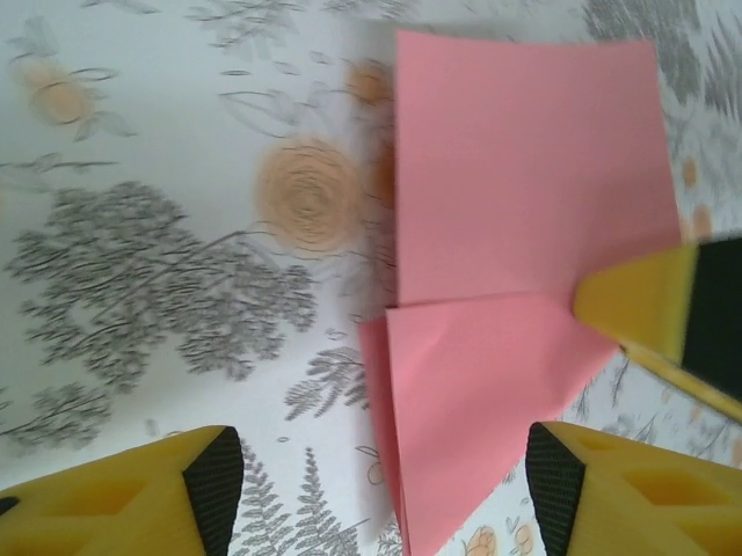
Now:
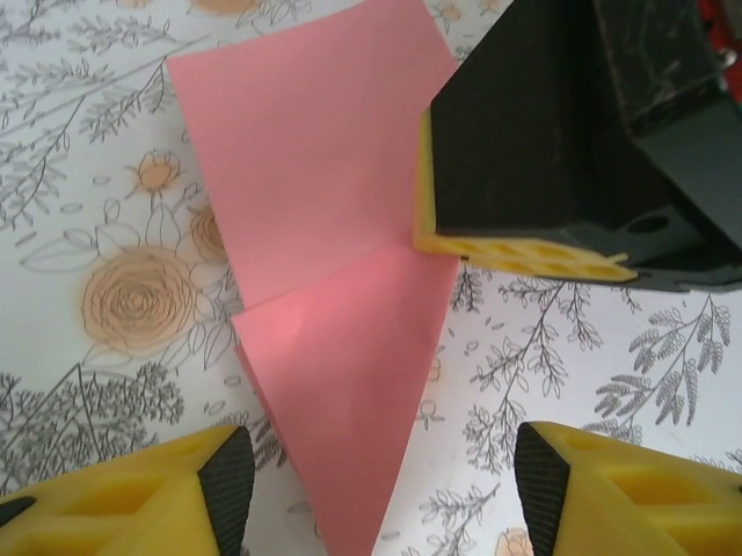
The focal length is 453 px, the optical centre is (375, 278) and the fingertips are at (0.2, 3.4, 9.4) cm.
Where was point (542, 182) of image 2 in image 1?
out of view
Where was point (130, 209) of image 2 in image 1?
[335, 104]
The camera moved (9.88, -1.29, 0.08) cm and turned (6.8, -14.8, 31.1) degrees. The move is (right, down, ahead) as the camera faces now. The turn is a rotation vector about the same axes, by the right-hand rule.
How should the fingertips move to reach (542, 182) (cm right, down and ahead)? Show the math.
Same point in image 1: out of view, so can't triangulate
Depth by eye: about 7.9 cm
Right of the camera = (x - centre x) * depth / focal length = (542 - 375) * 7.9 / 453 = 2.9 cm
Down from the camera = (y - centre y) * depth / focal length = (182 - 278) * 7.9 / 453 = -1.7 cm
From the fingertips = (right, down, depth) - fingertips = (2.9, -1.7, 7.9) - (0.2, 3.4, 9.4) = (2.7, -5.1, -1.5) cm
If I closed now, would that point be between the fingertips? no
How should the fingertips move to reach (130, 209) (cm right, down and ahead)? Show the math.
Same point in image 1: (335, 104)
Lens distortion: small
Without the rotation = (335, 104) rotated by (-6.8, 14.8, -31.1) degrees = (380, 176)
Parallax in x = 380 - 130 = 250 px
Pixels from centre = 380 - 375 = 5 px
Depth = (focal length * move right - pixels from centre * move ahead) / parallax = (453 * 9.88 - 5 * 0.08) / 250 = (4475.64 - 0.4) / 250 = 4475.24 / 250 = 17.9 cm
Right of the camera = (x - centre x) * depth / focal length = (130 - 375) * 17.9 / 453 = -9.7 cm
Down from the camera = (y - centre y) * depth / focal length = (209 - 278) * 17.9 / 453 = -2.7 cm
From the fingertips = (right, down, depth) - fingertips = (-9.7, -2.7, 17.9) - (0.2, 3.4, 9.4) = (-9.9, -6.1, 8.5) cm
If I closed now, would that point be between the fingertips? no
